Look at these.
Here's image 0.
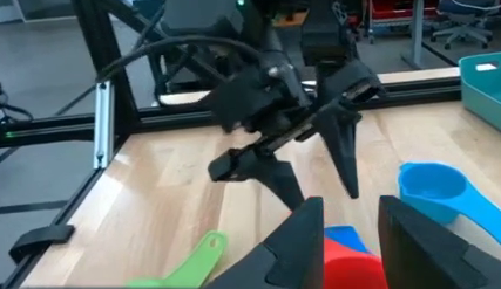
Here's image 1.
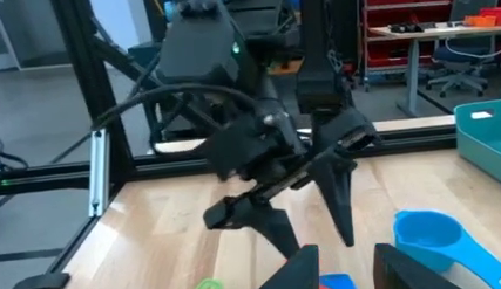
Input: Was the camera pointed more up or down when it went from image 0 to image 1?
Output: Up.
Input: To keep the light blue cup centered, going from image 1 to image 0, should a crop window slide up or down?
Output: Up.
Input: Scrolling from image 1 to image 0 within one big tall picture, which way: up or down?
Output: Down.
